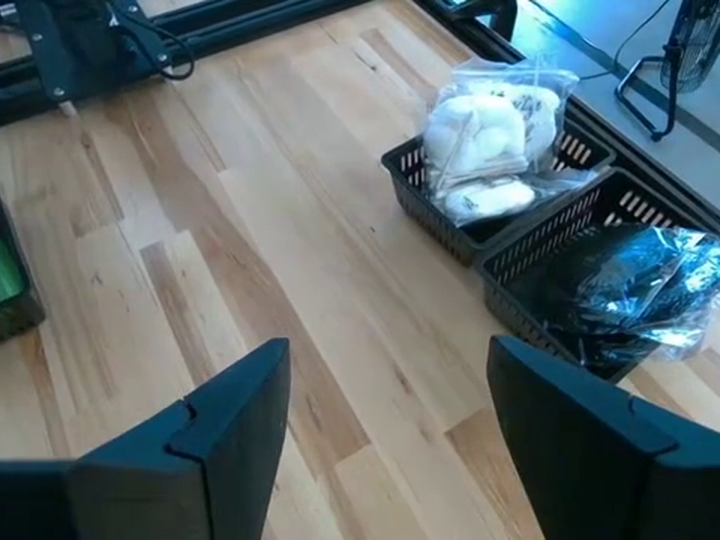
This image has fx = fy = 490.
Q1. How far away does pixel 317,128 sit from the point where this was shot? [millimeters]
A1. 480 mm

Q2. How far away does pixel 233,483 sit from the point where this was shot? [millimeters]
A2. 67 mm

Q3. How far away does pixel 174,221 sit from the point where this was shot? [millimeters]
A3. 418 mm

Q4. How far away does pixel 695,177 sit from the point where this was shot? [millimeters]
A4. 1549 mm

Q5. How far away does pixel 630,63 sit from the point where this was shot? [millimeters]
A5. 1877 mm

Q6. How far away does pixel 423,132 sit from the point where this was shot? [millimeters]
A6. 389 mm

